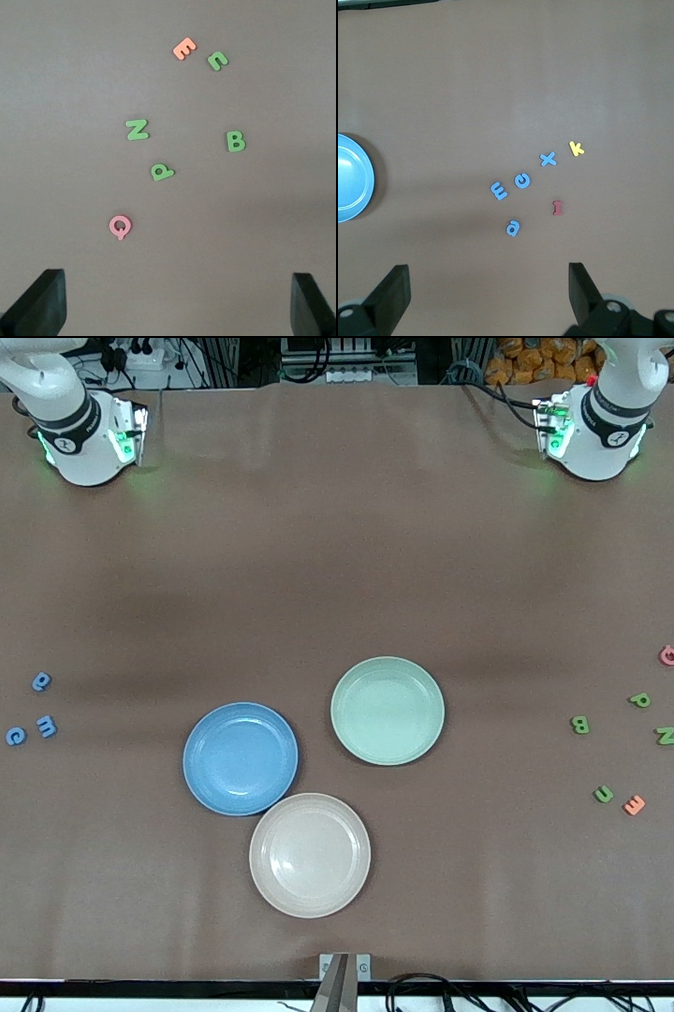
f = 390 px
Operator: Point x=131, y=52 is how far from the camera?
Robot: 585 mm
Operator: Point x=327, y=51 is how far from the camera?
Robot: 558 mm
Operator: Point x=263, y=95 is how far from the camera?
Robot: 575 mm
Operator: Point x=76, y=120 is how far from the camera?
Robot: 606 mm
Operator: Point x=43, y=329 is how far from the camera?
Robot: 137 mm
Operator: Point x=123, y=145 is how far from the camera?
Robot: 605 mm
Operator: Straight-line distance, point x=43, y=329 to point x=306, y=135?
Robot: 521 mm
